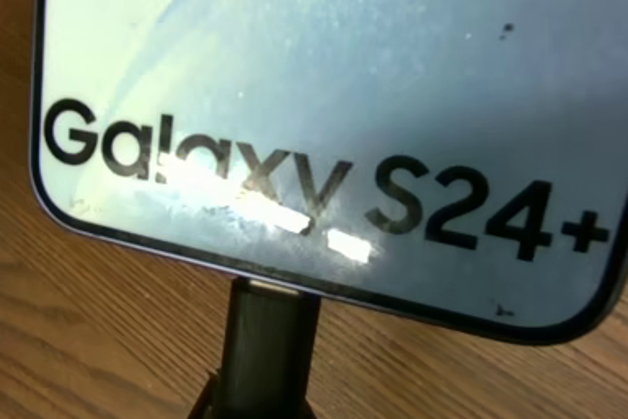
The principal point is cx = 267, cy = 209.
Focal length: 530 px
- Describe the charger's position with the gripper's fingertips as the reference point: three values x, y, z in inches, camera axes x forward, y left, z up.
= -0.9, 0.0, 0.7
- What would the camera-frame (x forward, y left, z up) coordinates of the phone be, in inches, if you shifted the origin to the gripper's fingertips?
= -1.5, -0.4, 2.0
